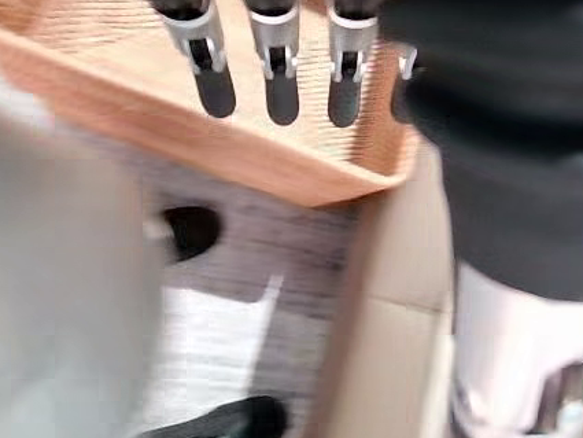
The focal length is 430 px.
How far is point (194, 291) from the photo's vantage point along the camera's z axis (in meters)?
0.543

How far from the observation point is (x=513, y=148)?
6.6 centimetres

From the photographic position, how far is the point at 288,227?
0.574 metres

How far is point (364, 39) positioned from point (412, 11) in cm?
8.2

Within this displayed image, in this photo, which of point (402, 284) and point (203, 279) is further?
point (203, 279)

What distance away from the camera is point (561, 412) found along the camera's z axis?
118 millimetres

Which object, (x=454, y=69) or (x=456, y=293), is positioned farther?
(x=456, y=293)

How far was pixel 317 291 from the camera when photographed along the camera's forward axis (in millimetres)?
569

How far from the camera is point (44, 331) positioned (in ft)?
0.500

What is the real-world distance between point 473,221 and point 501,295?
0.028 m

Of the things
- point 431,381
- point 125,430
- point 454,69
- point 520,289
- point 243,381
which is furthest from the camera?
point 243,381

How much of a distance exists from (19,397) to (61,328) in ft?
0.082

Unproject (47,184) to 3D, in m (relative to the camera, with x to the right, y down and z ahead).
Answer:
(-0.090, -0.012, 0.170)

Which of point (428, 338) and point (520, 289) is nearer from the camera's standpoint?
point (520, 289)

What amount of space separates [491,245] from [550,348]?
0.043 meters

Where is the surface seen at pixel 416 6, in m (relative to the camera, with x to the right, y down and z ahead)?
(0.018, -0.031, 0.064)

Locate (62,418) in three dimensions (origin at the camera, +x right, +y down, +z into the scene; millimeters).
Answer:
(-80, 70, 154)

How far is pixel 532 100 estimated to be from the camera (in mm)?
63

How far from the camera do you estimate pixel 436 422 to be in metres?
0.346

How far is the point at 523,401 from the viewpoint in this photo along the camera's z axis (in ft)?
0.389

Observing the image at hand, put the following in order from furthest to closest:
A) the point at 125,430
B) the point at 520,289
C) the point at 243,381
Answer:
the point at 243,381 > the point at 125,430 > the point at 520,289

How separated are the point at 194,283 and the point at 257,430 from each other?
199 millimetres

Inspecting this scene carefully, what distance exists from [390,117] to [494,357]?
381mm
